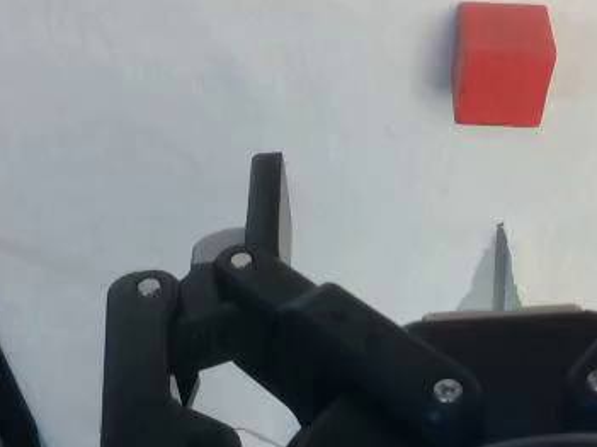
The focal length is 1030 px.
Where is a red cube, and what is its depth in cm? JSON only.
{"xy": [504, 50], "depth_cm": 55.2}
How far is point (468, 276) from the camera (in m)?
0.741
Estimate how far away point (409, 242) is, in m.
0.718
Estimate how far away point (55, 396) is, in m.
0.851
